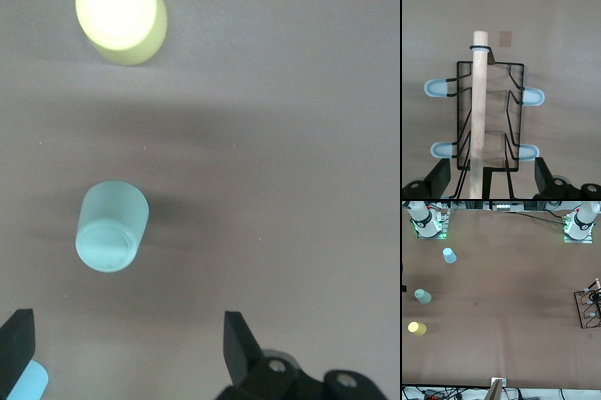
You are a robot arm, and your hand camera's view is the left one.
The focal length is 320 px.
Quick sanity check: is the yellow cup at pixel (122, 28) closer than 10 cm to the end effector tips?
Answer: no
